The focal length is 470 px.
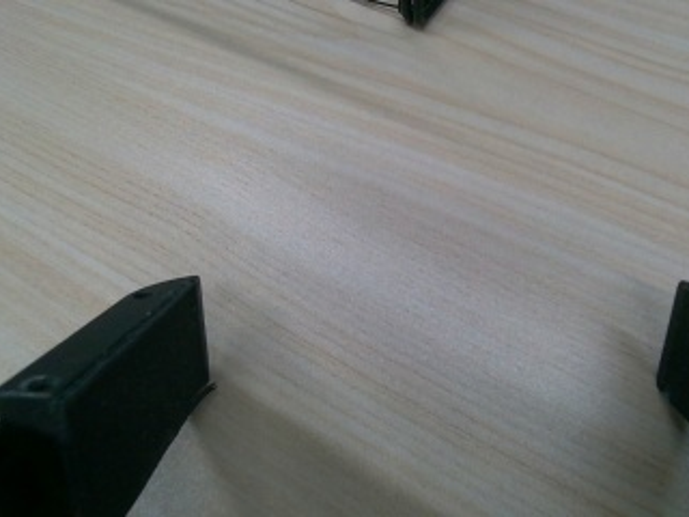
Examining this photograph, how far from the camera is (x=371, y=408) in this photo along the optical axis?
9.7 centimetres

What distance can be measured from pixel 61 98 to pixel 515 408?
0.487 feet

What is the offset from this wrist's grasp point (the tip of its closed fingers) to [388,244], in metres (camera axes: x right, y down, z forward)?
(-0.008, -0.010, 0.002)

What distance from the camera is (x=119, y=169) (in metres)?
0.129

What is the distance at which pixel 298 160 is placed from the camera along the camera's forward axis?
0.126 metres

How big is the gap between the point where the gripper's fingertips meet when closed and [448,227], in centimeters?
1.6

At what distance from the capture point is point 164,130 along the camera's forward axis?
13.4 centimetres

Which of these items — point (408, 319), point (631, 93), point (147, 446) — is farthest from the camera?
point (631, 93)

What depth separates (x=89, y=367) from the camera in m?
0.058

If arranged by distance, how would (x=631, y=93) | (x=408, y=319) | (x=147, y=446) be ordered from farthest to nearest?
(x=631, y=93) → (x=408, y=319) → (x=147, y=446)

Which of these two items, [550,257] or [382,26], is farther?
[382,26]

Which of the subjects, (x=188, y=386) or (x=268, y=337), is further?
(x=268, y=337)

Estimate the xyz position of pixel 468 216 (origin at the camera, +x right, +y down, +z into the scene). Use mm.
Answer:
(31, -10, 114)

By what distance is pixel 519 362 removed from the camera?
9.8cm

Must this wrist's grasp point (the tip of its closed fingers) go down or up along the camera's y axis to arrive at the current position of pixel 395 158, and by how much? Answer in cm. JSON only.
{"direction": "up", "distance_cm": 3.3}

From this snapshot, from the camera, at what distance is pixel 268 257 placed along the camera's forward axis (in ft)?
0.374

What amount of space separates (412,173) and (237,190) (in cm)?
4.5

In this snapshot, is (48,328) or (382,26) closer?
(48,328)

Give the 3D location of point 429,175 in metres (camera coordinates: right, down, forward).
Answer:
(0.022, -0.022, 0.120)

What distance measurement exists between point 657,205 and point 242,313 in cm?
10.5

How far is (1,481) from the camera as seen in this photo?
0.053m

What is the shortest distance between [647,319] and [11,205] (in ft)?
0.516

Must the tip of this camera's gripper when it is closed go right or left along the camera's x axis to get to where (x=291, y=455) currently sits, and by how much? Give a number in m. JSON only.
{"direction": "left", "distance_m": 0.029}

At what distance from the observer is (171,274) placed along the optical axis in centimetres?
11.4

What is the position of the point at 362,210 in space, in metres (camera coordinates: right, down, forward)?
(0.005, -0.012, 0.118)
